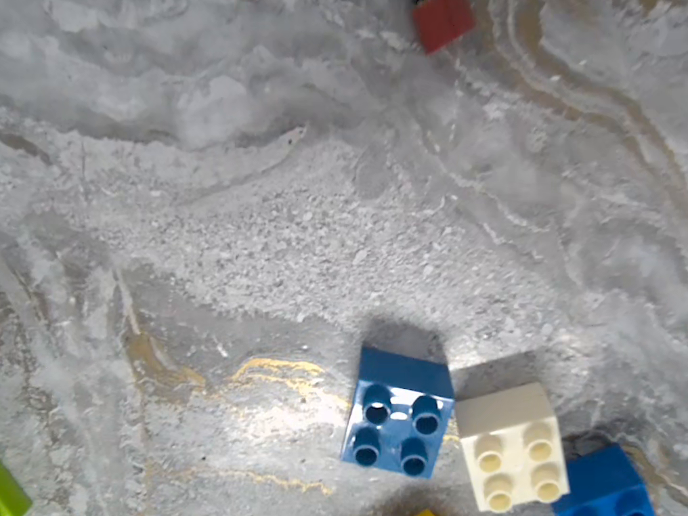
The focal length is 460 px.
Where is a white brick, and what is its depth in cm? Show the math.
Pixel: (512, 447)
Endpoints: (465, 461), (561, 437)
Apparent span = sqrt((561 - 465)^2 + (461 - 437)^2) = 99 px
Actual span: about 3.2 cm
Distance from the camera = focal length * actual span / apparent span = 460 * 3.2 / 99 = 14.9 cm
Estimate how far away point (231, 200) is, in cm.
14.3
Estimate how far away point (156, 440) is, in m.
0.178
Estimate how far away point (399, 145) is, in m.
0.136
